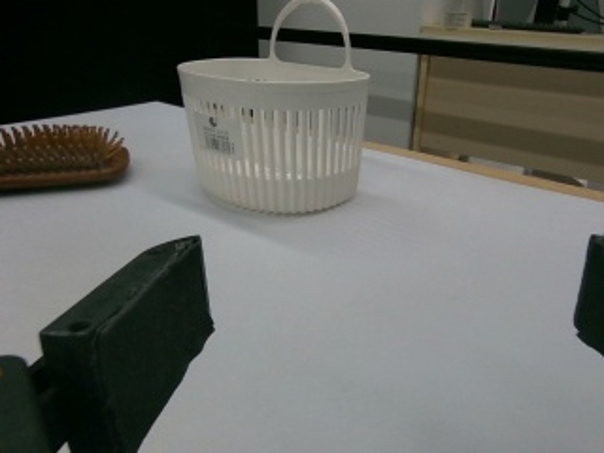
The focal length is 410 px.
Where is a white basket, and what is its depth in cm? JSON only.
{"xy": [274, 110], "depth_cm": 27.9}
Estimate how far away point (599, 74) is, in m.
1.180
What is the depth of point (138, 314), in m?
0.067
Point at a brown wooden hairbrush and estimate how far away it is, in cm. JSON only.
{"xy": [38, 155], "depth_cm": 36.1}
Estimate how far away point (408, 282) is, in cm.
25.0
